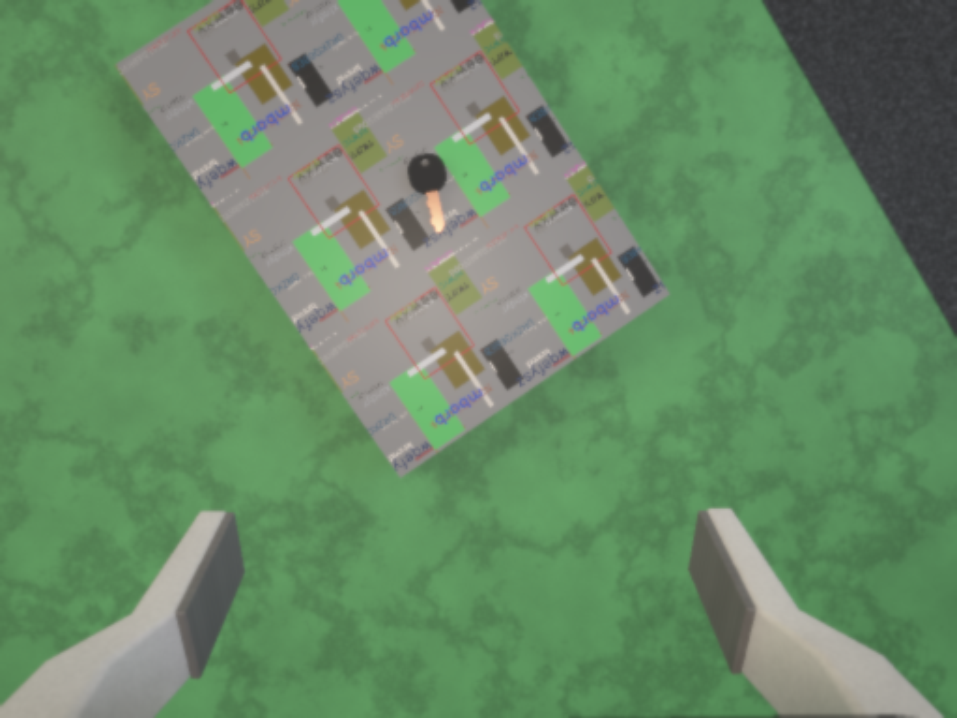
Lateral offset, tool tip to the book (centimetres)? Left by 5.7 centimetres.
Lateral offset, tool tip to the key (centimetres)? Left by 1.9 centimetres.
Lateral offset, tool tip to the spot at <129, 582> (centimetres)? Left by 18.1 centimetres.
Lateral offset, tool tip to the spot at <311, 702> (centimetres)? Left by 8.7 centimetres.
